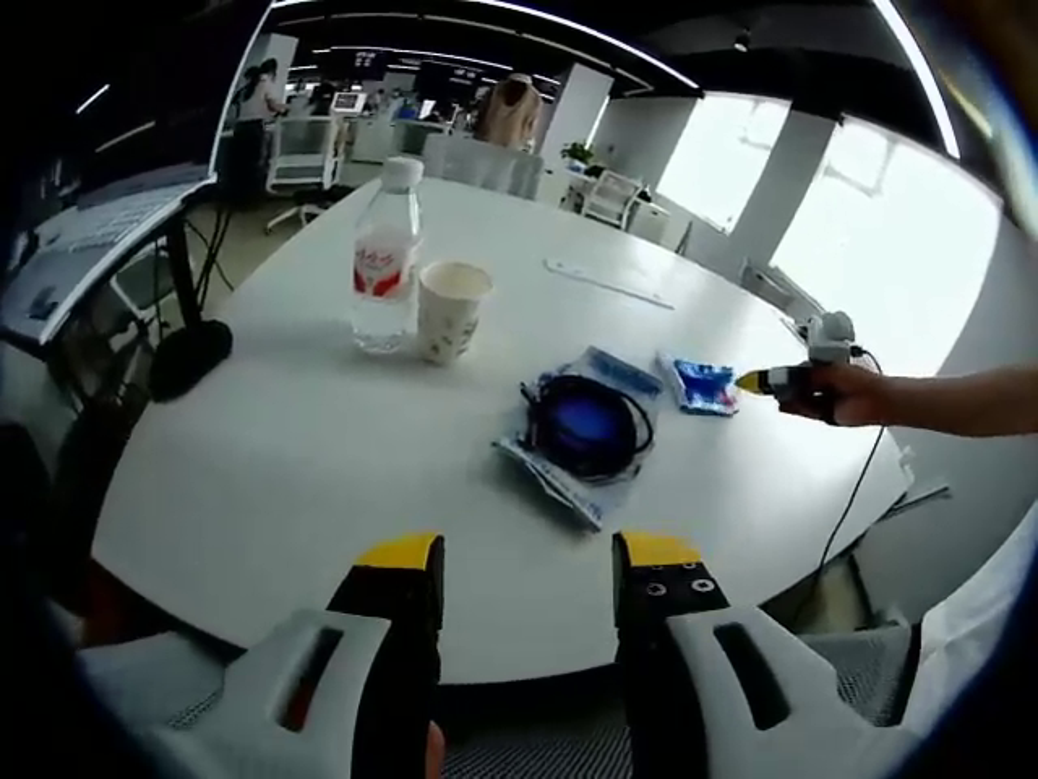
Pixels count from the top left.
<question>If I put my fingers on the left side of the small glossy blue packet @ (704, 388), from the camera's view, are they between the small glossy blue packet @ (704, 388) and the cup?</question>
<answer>Yes</answer>
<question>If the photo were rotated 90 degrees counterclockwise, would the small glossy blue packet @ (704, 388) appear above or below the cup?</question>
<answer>Above</answer>
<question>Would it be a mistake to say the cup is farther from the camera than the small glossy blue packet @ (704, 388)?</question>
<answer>Yes</answer>
